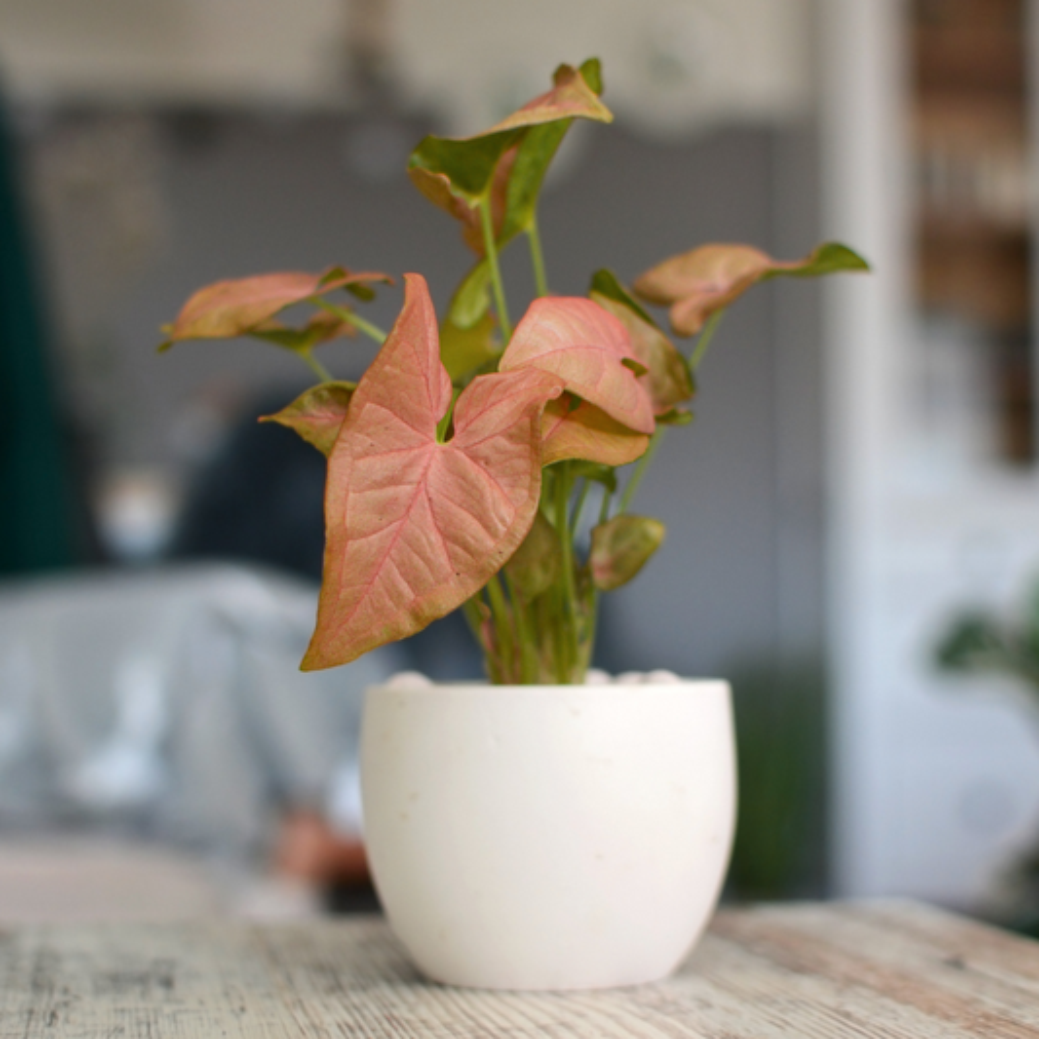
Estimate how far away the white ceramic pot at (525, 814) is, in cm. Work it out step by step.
Endpoints: (364, 833), (734, 833)
Real span ≈ 15.7 cm
Apparent span = 734 − 364 = 370 px
Focal length ≈ 1270 px
Depth = focal length × real span ÷ apparent span = 1270 × 15.7 ÷ 370 = 53.9 cm
